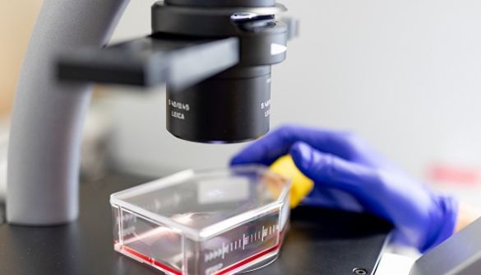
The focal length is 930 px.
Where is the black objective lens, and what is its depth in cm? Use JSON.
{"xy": [222, 108], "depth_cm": 51.1}
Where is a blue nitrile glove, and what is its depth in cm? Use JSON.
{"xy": [359, 182], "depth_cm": 66.8}
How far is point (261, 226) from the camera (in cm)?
57.3
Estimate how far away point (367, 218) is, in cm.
66.1
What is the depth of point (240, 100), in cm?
51.4
